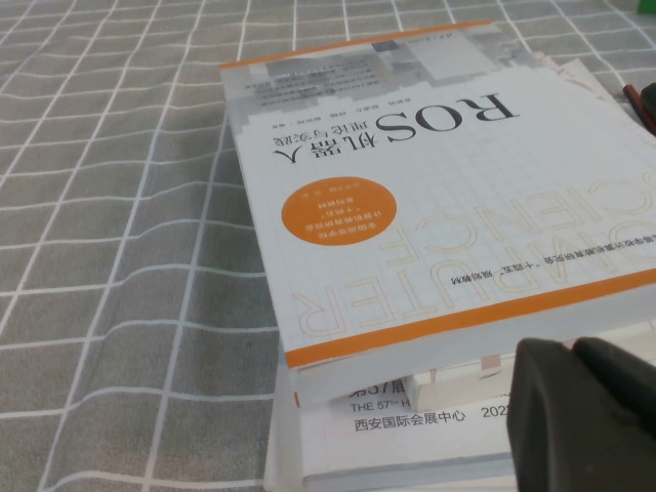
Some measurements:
which is nearer, the spot at pixel 341,254 or the spot at pixel 354,180
Reply in plain English.
Answer: The spot at pixel 341,254 is closest.
Between the spot at pixel 354,180 and the spot at pixel 524,204, how far is it? Reply in plain English.
Answer: 74 millimeters
please estimate depth for the spot at pixel 55,267
Reply in plain English.
Answer: Maybe 342 millimeters.
Please tell me the depth of the spot at pixel 524,204 as seen from the camera. Reply in plain English.
Answer: It's 258 millimeters away.
depth of the spot at pixel 467,361
Reply in plain English.
Answer: Depth: 228 millimeters.
Guess how far the spot at pixel 493,236 is from the lens. Reply in plain English.
Answer: Somewhere near 245 millimeters.
Quick one: depth of the spot at pixel 476,415? Reply in plain English.
Answer: It's roughly 236 millimeters from the lens.
Roughly how far is the spot at pixel 493,236 from the spot at pixel 341,254 in the actual scene? Reply in plain English.
Answer: I get 60 millimeters.
